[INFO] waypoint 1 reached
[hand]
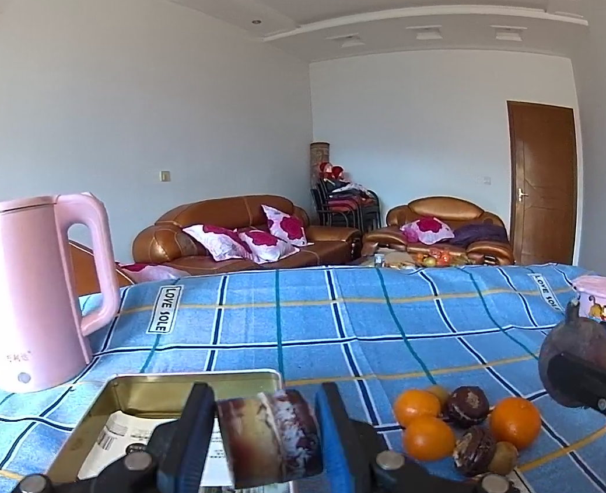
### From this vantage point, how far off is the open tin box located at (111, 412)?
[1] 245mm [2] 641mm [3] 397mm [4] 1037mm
[1]

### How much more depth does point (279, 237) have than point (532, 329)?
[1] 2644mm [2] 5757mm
[1]

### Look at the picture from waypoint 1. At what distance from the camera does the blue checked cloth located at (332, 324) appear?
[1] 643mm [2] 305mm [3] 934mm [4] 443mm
[4]

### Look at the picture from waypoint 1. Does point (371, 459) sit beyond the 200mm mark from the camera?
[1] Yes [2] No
[2]

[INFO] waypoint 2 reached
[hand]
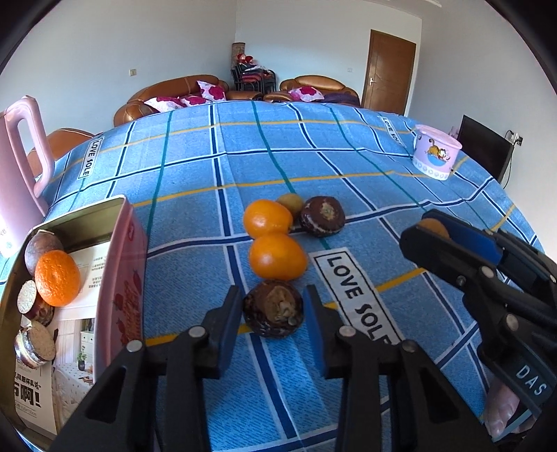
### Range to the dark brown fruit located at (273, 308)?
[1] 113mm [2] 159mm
[1]

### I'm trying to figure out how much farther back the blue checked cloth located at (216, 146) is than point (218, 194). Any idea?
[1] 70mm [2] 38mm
[1]

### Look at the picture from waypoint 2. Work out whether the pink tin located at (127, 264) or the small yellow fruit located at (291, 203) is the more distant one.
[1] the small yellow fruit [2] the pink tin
[1]

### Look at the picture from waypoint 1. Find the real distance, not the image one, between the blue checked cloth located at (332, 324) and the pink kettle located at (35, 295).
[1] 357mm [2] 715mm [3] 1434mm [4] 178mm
[1]

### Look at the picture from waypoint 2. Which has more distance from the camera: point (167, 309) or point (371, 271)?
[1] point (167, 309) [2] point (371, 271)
[2]

